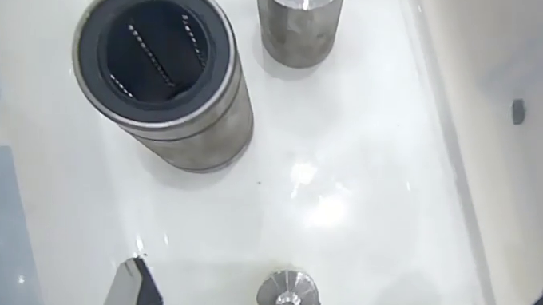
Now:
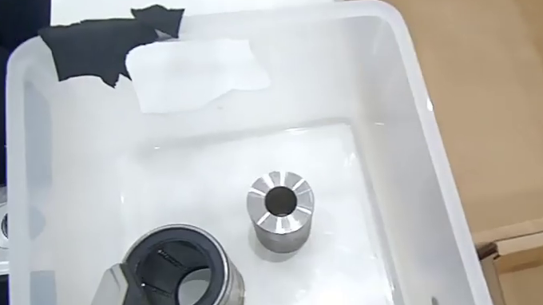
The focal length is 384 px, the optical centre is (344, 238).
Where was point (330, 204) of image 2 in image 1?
[358, 3]
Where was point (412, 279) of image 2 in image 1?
[472, 95]
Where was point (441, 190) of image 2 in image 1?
out of view
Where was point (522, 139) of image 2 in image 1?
out of view
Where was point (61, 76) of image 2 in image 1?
out of view
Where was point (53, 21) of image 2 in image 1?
out of view
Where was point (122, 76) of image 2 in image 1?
out of view
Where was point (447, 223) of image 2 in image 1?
out of view
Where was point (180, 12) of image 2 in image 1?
out of view
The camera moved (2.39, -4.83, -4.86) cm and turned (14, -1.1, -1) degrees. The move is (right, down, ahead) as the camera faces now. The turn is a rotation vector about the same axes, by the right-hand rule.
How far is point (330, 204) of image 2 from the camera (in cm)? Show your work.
Match in image 1: (358, 3)
Lens distortion: small
Without the rotation = (358, 3) rotated by (-14, 1.1, 1) degrees = (366, 117)
Shift in y = 117 − 204 = -87 px
Pixels from centre = 117 − 238 = -121 px
Depth = (focal length × move down − pixels from centre × move ahead) / shift = (384 × (-4.83) − (-121) × (-4.86)) / (-87) = (-1854.72 − 588.06) / (-87) = -2442.78 / (-87) = 28.1 cm
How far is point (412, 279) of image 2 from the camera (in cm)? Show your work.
Match in image 1: (472, 95)
Lens distortion: small
Without the rotation = (472, 95) rotated by (-14, 1.1, 1) degrees = (474, 196)
Shift in y = 196 − 279 = -83 px
Pixels from centre = 196 − 238 = -42 px
Depth = (focal length × move down − pixels from centre × move ahead) / shift = (384 × (-4.83) − (-42) × (-4.86)) / (-83) = (-1854.72 − 204.12) / (-83) = -2058.84 / (-83) = 24.8 cm
